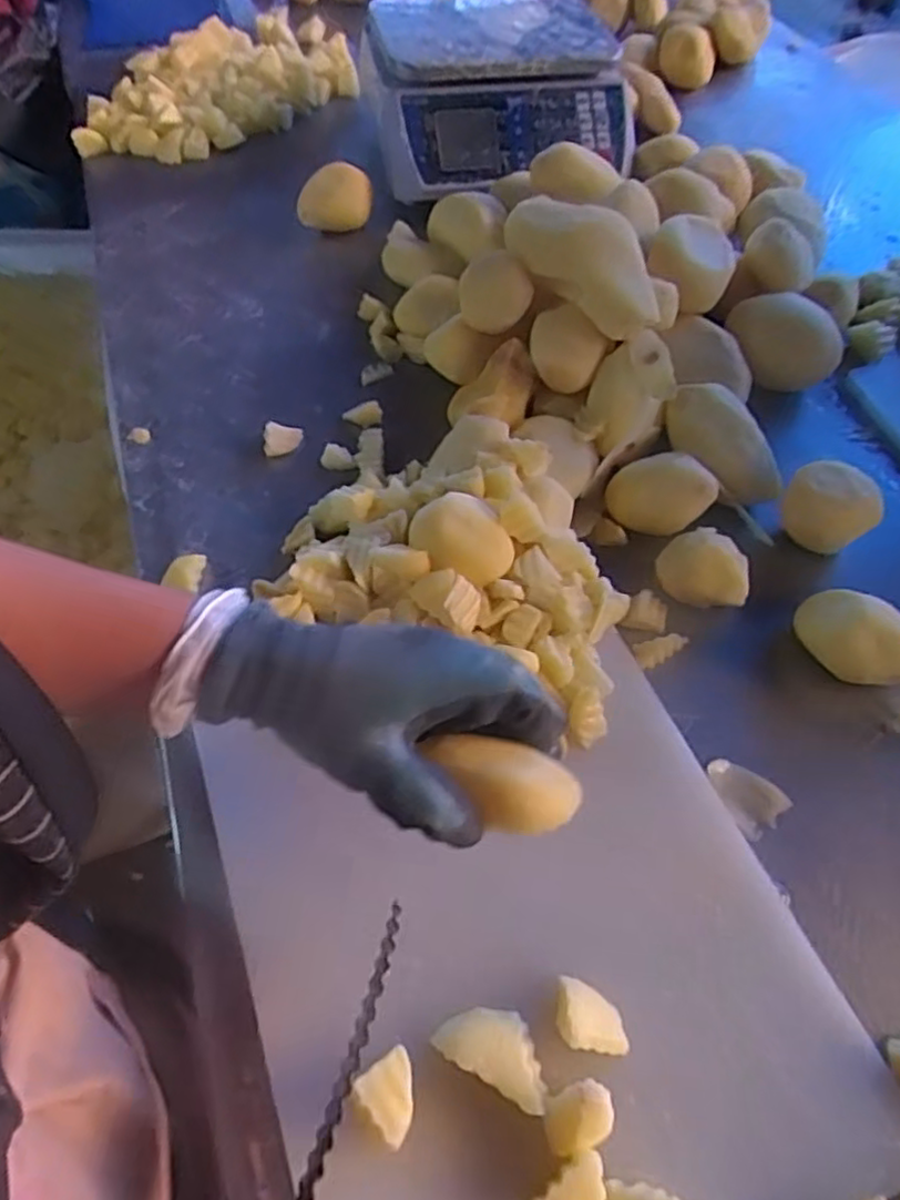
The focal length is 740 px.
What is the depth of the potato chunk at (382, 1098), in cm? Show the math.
Endpoints: (395, 1046), (395, 1151)
True span ≈ 4.4 cm
Span in the image = 1151 − 1046 = 105 px
Distance = focal length × true span ÷ span in the image = 740 × 4.4 ÷ 105 = 31.0 cm
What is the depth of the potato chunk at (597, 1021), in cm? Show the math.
Endpoints: (577, 978), (577, 1051)
True span ≈ 3.2 cm
Span in the image = 1051 − 978 = 73 px
Distance = focal length × true span ÷ span in the image = 740 × 3.2 ÷ 73 = 32.4 cm
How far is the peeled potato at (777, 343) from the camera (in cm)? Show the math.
Endpoints: (727, 329), (839, 329)
True span ≈ 8.4 cm
Span in the image = 839 − 727 = 112 px
Distance = focal length × true span ÷ span in the image = 740 × 8.4 ÷ 112 = 55.5 cm
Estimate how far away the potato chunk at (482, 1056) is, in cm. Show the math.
Endpoints: (433, 1036), (544, 1112)
True span ≈ 5.9 cm
Span in the image = √((544 − 433)² + (1112 − 1036)²) = 135 px
Distance = focal length × true span ÷ span in the image = 740 × 5.9 ÷ 135 = 32.3 cm
